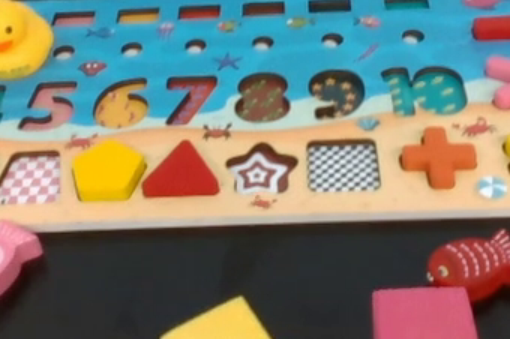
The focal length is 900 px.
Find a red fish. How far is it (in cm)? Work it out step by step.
Pixel: (480, 266)
Edges: (468, 238), (486, 297)
Size in pixels = sqrt((486 - 468)^2 + (297 - 238)^2) = 62 px
Real size: about 2.5 cm
Depth = focal length * real size / size in pixels = 900 * 2.5 / 62 = 36.3 cm
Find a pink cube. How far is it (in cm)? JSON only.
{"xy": [423, 326], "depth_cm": 30.7}
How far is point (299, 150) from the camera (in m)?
0.44
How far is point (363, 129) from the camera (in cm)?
44.5
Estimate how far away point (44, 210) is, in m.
0.42
